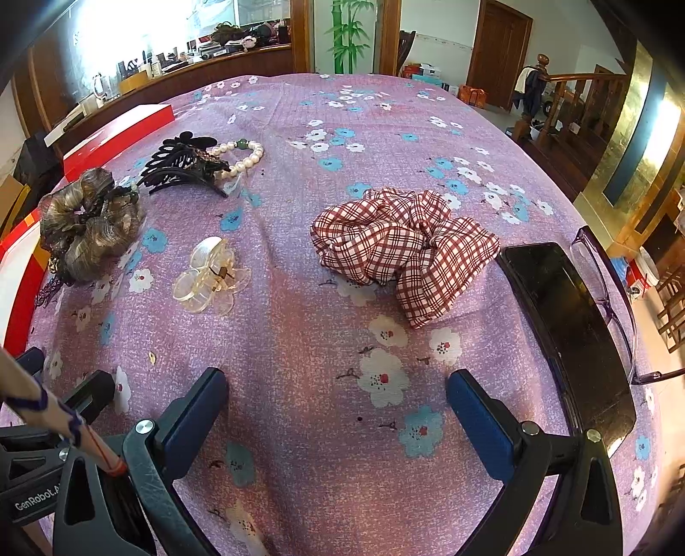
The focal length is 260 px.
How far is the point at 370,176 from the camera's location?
19.9 centimetres

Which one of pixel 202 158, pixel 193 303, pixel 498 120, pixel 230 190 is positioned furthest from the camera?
pixel 498 120

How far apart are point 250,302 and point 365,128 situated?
0.812 feet

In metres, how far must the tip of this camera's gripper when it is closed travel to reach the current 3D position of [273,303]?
0.047

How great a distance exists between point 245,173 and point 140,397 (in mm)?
191

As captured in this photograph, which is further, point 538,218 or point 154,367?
point 538,218

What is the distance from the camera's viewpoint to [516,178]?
0.715ft

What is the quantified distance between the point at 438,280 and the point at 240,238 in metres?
0.121

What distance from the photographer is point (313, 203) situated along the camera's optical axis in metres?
0.176

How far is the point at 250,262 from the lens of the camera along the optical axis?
14.7 cm

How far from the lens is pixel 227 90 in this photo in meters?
0.407

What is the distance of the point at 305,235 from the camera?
159 millimetres

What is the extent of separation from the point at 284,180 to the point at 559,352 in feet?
0.742

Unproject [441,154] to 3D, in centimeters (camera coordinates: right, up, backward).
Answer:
(10.8, 14.8, -23.1)

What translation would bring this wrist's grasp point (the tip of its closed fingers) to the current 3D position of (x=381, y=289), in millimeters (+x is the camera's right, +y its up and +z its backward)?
(22, 40, -10)

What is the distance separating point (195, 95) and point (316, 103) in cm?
34.8

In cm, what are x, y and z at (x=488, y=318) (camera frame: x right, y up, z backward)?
(8.3, -1.3, -12.7)

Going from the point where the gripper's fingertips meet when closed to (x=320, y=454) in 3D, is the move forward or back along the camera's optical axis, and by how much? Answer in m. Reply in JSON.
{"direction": "back", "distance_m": 0.035}

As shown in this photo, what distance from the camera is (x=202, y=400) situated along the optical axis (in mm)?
83

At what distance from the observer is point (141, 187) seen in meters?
0.208

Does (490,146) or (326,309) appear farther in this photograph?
(490,146)

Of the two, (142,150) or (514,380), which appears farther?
(142,150)

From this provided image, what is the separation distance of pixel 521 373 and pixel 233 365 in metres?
0.143

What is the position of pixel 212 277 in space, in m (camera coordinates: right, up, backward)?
(-0.065, 0.009, -0.124)

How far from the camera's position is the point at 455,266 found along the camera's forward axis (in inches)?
4.44

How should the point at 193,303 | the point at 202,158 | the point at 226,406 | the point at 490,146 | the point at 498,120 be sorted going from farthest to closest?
the point at 498,120, the point at 490,146, the point at 202,158, the point at 193,303, the point at 226,406

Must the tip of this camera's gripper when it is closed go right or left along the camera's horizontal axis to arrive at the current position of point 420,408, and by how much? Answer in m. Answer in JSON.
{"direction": "right", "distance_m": 0.036}
